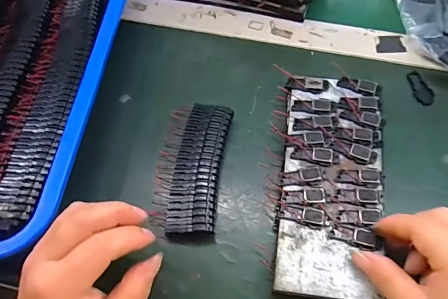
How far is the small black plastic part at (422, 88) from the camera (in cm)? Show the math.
Endpoints: (407, 73), (432, 104)
True size ≈ 3.8 cm
Size in the image = √((432 − 407)² + (104 − 73)²) = 40 px
Focal length ≈ 380 px
Distance from the camera = focal length × true size ÷ size in the image = 380 × 3.8 ÷ 40 = 36.1 cm
